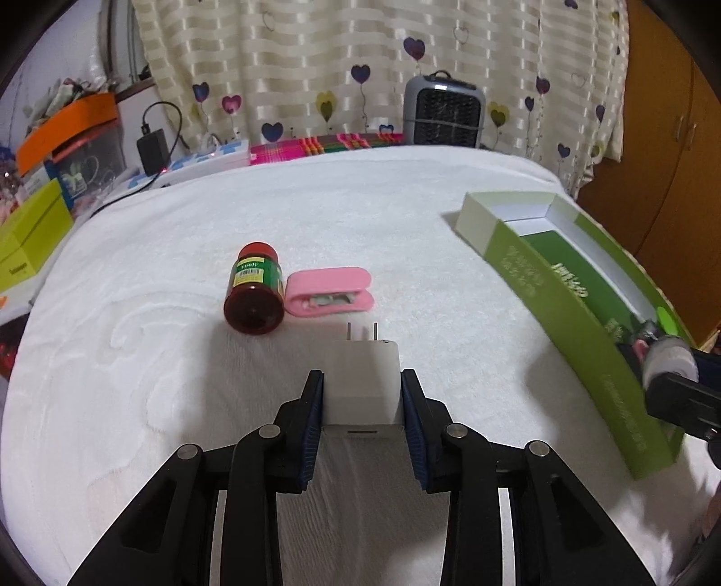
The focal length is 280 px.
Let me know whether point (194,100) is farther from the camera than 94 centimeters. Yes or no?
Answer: no
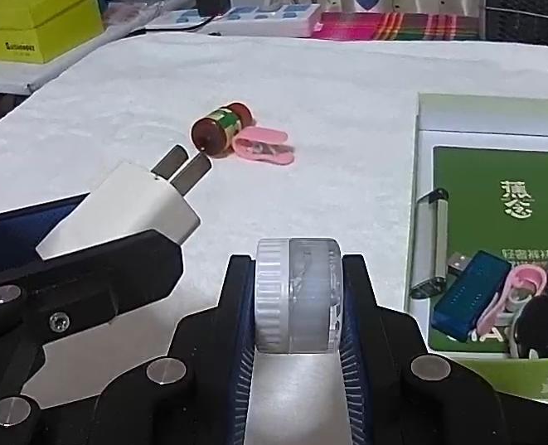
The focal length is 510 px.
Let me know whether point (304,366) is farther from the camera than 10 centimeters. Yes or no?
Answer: yes
